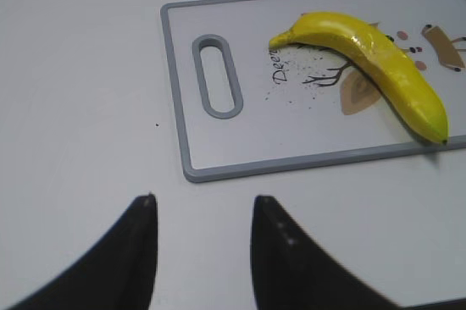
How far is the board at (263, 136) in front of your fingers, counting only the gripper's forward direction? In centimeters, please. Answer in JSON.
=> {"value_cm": 24.9}
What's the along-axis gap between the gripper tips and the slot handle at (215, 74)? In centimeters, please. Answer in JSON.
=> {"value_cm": 31.4}
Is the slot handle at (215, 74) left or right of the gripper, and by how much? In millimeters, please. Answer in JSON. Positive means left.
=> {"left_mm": -15}
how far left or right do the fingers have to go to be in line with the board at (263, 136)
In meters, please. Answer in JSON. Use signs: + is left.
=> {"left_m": -0.058}
